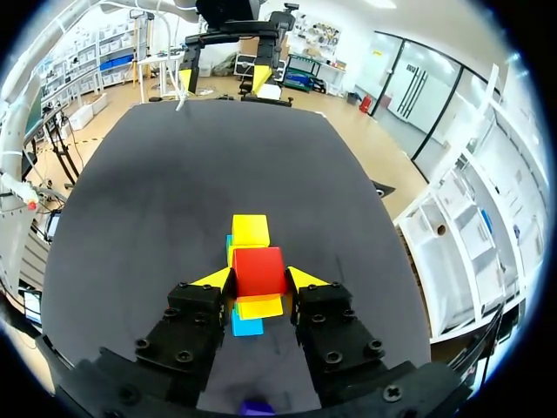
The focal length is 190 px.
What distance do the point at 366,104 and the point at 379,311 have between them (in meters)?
4.594

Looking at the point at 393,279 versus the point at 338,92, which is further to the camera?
the point at 338,92

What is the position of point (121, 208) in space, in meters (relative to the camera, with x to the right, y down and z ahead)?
(-0.232, 0.009, 0.226)

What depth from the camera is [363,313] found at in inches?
7.92

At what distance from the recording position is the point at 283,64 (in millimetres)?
2864

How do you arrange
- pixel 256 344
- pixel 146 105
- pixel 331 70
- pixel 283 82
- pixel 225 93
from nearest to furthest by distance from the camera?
pixel 256 344 → pixel 146 105 → pixel 225 93 → pixel 283 82 → pixel 331 70

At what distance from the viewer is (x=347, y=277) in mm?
234

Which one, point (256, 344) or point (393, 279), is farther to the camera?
point (393, 279)

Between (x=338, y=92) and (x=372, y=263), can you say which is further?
(x=338, y=92)

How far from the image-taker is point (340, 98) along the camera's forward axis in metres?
3.724

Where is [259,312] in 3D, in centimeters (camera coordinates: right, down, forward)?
(-0.6, 8.6, 12.6)

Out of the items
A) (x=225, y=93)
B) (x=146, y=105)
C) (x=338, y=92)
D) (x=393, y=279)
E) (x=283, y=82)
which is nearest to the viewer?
(x=393, y=279)

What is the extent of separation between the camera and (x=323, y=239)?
269 mm

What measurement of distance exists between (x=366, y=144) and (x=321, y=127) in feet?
7.735

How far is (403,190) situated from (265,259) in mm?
2458

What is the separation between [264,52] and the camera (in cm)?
17.9

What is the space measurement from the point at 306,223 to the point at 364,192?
0.587 feet

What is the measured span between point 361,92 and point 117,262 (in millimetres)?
5180

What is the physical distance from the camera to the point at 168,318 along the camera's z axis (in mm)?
64

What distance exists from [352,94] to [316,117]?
14.126 feet

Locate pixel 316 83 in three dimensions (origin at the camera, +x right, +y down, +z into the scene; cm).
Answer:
(114.0, -277.2, 349.1)

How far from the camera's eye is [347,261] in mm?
251

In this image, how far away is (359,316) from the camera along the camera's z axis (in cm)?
19.7
